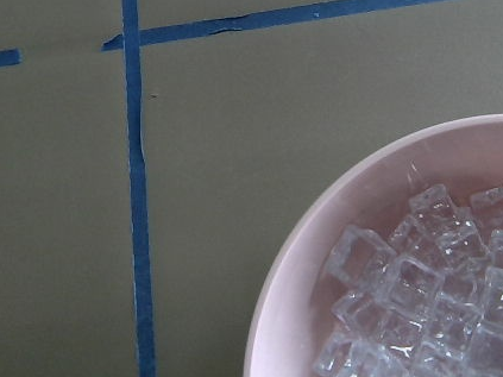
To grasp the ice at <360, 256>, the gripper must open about 2.6 cm.
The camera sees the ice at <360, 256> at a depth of 26.0 cm.
